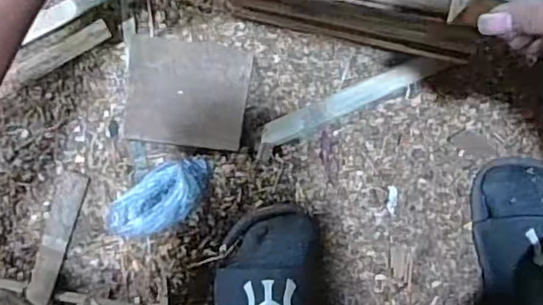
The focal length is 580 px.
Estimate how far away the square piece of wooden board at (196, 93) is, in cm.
58.3
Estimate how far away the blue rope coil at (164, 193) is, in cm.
58.8
